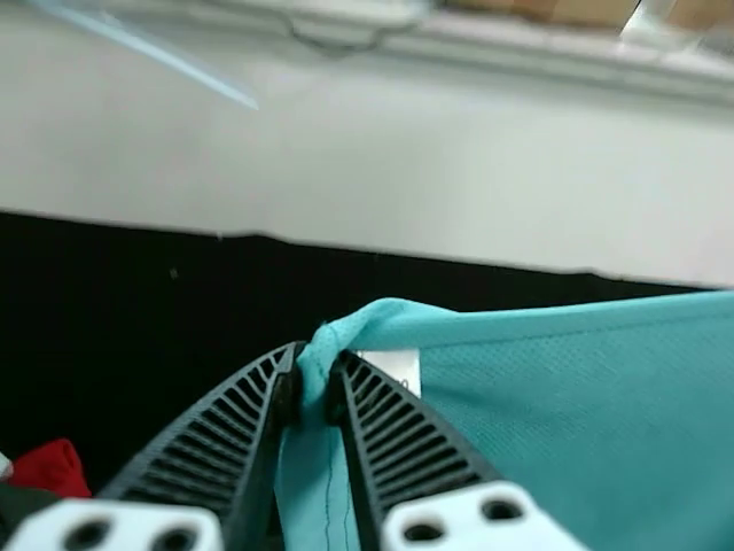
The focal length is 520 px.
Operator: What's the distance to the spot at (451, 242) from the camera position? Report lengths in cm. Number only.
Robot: 60.6
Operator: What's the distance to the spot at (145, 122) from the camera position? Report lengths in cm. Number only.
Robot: 55.5
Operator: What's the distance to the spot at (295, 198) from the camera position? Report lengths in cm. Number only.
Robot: 58.4
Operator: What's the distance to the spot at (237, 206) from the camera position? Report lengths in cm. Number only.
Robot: 57.6
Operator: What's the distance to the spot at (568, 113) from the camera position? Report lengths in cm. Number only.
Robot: 59.4
